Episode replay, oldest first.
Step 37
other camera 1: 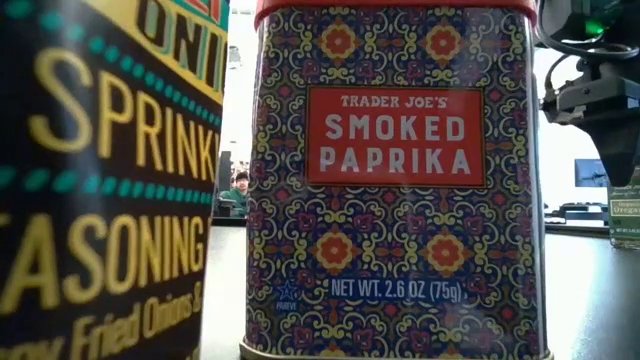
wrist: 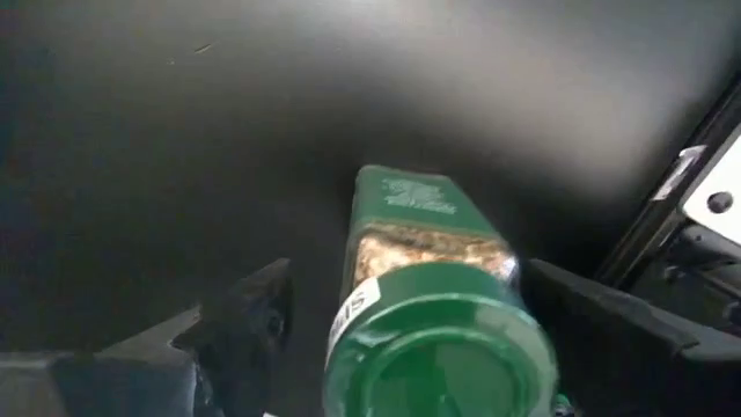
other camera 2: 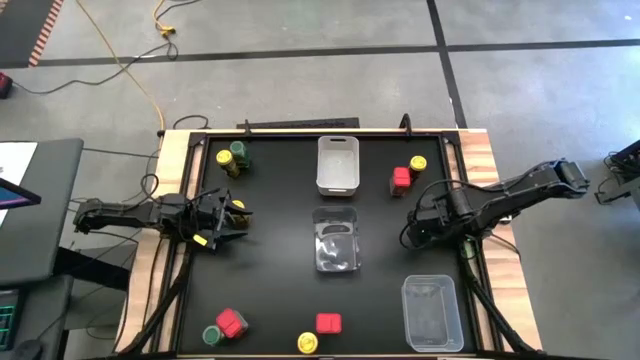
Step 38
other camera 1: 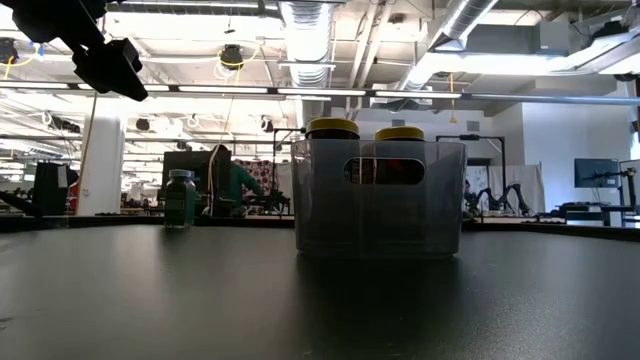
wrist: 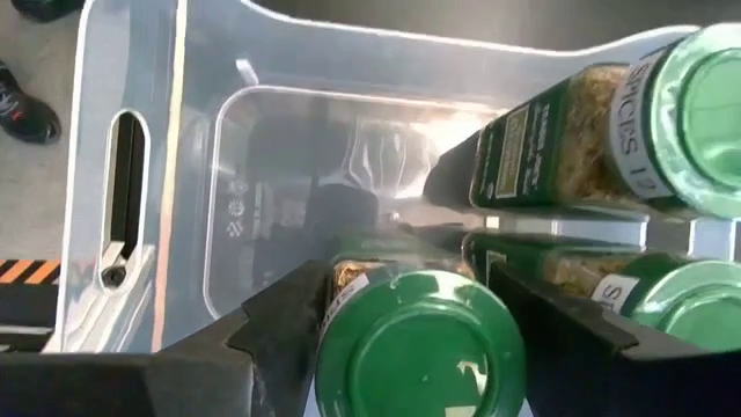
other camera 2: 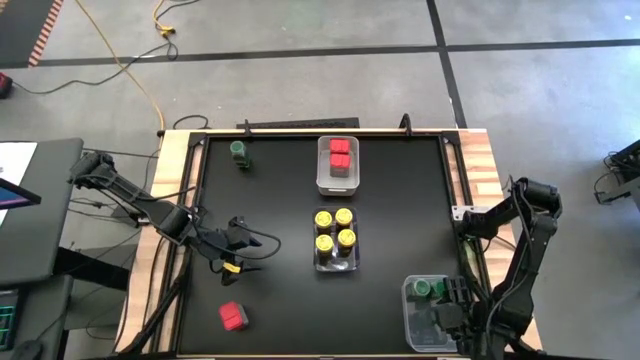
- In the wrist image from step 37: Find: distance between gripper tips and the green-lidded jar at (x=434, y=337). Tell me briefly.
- approx 3.9 cm
